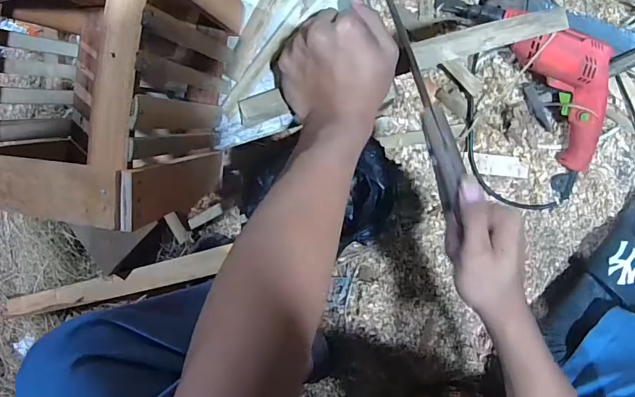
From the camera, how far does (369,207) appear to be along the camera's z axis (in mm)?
511

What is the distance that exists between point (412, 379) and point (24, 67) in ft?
2.059

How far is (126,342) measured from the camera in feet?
0.844

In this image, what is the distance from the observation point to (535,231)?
585mm

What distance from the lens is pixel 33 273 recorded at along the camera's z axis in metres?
0.698

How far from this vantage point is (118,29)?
0.778ft

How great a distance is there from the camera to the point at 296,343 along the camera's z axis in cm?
23.7

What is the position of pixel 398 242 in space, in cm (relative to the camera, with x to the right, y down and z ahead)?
(11.0, 6.1, 60.2)

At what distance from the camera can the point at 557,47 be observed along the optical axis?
18.21 inches

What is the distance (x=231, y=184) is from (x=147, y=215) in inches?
14.59

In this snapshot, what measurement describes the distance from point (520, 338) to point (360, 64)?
262mm

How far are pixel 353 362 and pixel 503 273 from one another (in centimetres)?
38.1

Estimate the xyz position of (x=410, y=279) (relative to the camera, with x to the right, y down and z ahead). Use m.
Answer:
(0.127, 0.112, 0.603)

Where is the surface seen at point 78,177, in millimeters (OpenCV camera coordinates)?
(-151, -12, 252)

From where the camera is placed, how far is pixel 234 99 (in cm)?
41.8

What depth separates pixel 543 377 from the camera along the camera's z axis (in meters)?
0.320
